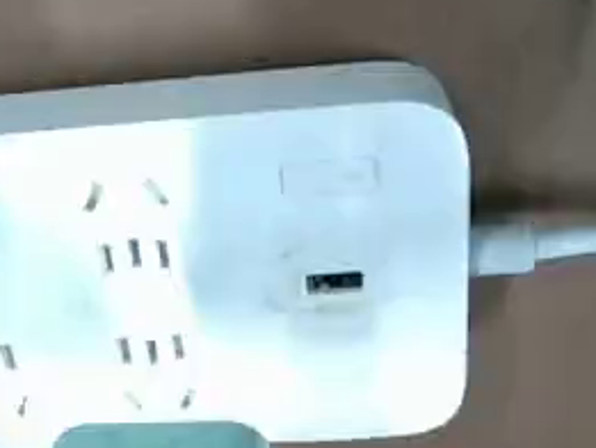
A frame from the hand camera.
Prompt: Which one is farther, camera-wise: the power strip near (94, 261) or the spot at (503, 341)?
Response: spot at (503, 341)

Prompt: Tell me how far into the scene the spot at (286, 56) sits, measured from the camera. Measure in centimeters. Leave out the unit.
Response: 20.3

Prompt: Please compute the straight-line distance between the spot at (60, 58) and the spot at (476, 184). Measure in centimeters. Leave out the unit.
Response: 10.4

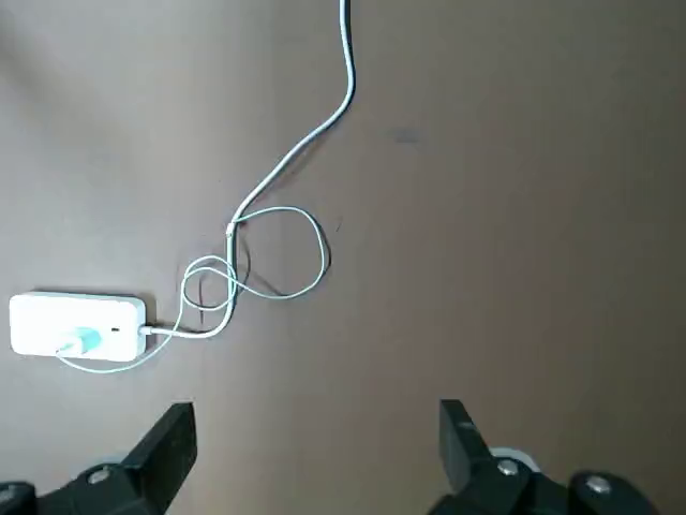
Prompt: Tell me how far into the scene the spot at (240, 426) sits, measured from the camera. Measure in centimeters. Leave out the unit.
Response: 63.2

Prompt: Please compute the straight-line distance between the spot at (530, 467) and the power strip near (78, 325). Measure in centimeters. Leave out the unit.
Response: 64.6

